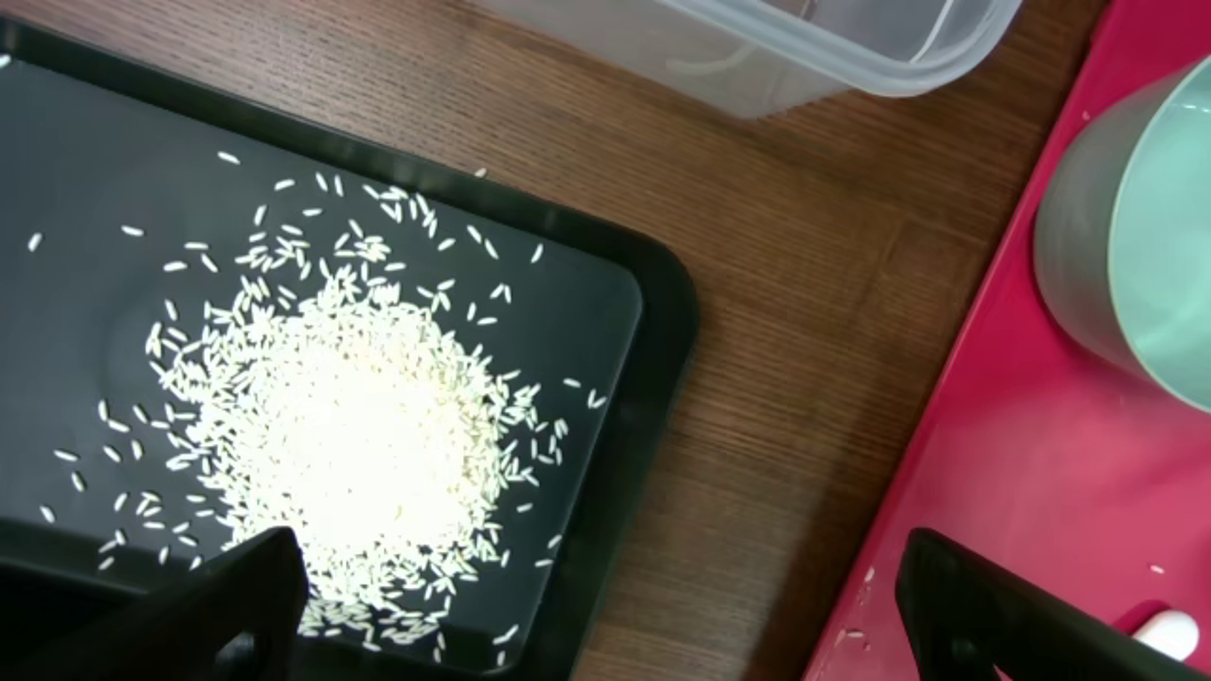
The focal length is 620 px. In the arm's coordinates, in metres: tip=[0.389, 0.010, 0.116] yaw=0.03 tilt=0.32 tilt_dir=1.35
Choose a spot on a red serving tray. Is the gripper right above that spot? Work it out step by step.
Red serving tray: at (1053, 471)
Where the gripper would land: (574, 386)
Gap right in the image ≈ 0.192 m
Gap up in the image ≈ -0.037 m
Image right, in the arm's axes = (cos(yaw), sin(yaw)) = (cos(0.03), sin(0.03)) = (1.000, 0.030)
Image up, in the arm's axes = (-sin(yaw), cos(yaw)) = (-0.030, 1.000)
Move = gap right × image right + gap up × image up = 0.192 × (1.000, 0.030) + (-0.037) × (-0.030, 1.000) = (0.193, -0.031) m
Target = tip + move = (0.389, 0.010) + (0.193, -0.031) = (0.582, -0.021) m
Distance to move = √(0.193² + (-0.031)²) = 0.195 m
Lined up (within 0.02 m)? 0.195 ≥ 0.02, so no
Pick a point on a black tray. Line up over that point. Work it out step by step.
Black tray: at (106, 157)
Where the gripper would land: (574, 386)
Gap right in the image ≈ -0.147 m
Gap up in the image ≈ 0.075 m
Image right, in the arm's axes = (cos(yaw), sin(yaw)) = (cos(0.03), sin(0.03)) = (1.000, 0.030)
Image up, in the arm's axes = (-sin(yaw), cos(yaw)) = (-0.030, 1.000)
Move = gap right × image right + gap up × image up = -0.147 × (1.000, 0.030) + 0.075 × (-0.030, 1.000) = (-0.149, 0.071) m
Target = tip + move = (0.389, 0.010) + (-0.149, 0.071) = (0.240, 0.081) m
Distance to move = √((-0.149)² + 0.071²) = 0.165 m
Lined up before moving (within 0.02 m)? 0.165 ≥ 0.02, so no
